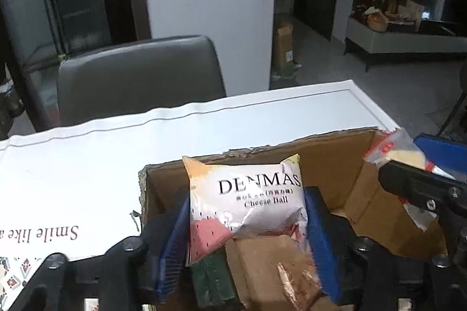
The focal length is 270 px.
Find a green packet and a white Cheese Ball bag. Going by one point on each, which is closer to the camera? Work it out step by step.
Green packet: at (216, 278), depth: about 25.2 cm
White Cheese Ball bag: at (251, 199), depth: about 10.4 cm
Depths: 10.4 < 25.2
Closer to the camera: white Cheese Ball bag
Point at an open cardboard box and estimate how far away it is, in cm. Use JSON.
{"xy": [361, 177], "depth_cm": 29.0}
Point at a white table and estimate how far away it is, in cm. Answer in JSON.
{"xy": [74, 159], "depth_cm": 40.6}
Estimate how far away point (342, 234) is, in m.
0.081
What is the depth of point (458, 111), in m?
1.689
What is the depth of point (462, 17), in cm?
241.5
